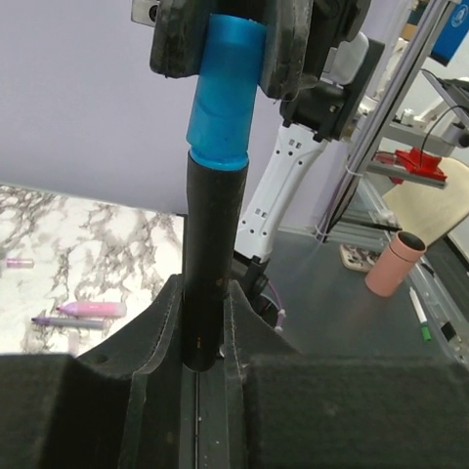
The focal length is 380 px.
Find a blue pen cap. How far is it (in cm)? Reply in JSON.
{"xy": [219, 127], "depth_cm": 9.0}
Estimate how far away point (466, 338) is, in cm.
75.4
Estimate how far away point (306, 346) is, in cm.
65.4
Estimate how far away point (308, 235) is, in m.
0.92
